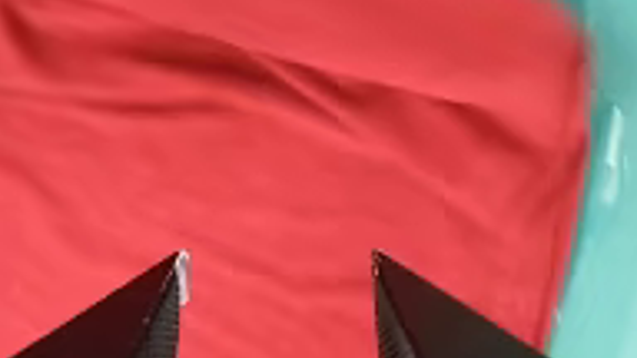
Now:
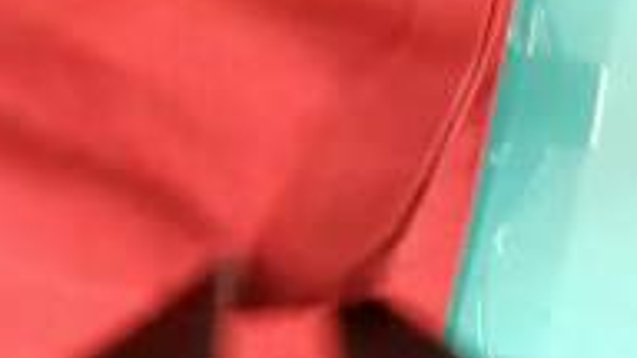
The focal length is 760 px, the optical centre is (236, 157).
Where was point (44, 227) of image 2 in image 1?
[256, 235]
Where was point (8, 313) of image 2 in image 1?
[213, 302]
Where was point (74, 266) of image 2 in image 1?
[274, 268]
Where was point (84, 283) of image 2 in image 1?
[279, 282]
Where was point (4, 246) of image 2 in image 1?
[221, 248]
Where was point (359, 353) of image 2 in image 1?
on the gripper
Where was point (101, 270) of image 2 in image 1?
[294, 273]
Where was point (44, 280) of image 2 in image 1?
[248, 277]
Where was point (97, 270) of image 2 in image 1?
[292, 272]
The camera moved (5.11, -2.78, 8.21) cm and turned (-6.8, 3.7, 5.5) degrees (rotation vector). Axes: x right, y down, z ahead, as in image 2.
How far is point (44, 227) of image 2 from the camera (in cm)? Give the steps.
In image 1: (256, 235)
Lens distortion: small
Without the rotation = (256, 235) rotated by (6.8, -3.7, -5.5) degrees = (210, 145)
Shift in x = 210 − 44 = 166 px
Pixels from centre = 210 − 236 = -26 px
Depth = (focal length × move right − pixels from centre × move ahead) / shift = (760 × 5.11 − (-26) × 8.21) / 166 = (3883.6 − (-213.46)) / 166 = 4097.06 / 166 = 24.7 cm
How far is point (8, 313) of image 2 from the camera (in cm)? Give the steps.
In image 1: (213, 302)
Lens distortion: small
Without the rotation = (213, 302) rotated by (6.8, -3.7, -5.5) degrees = (174, 214)
Shift in x = 174 − 8 = 166 px
Pixels from centre = 174 − 236 = -62 px
Depth = (focal length × move right − pixels from centre × move ahead) / shift = (760 × 5.11 − (-62) × 8.21) / 166 = (3883.6 − (-509.02)) / 166 = 4392.62 / 166 = 26.5 cm
